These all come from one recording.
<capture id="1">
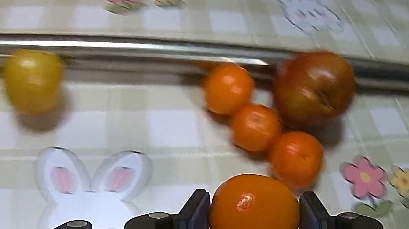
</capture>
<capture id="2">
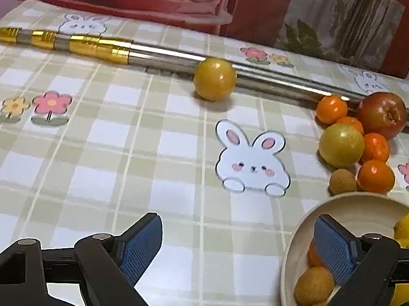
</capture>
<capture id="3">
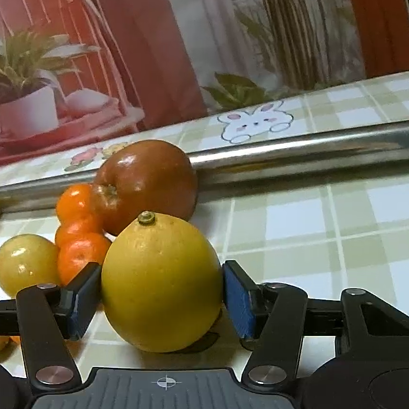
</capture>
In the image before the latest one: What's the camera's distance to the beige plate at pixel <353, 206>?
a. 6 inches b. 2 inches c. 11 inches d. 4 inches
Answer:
c. 11 inches
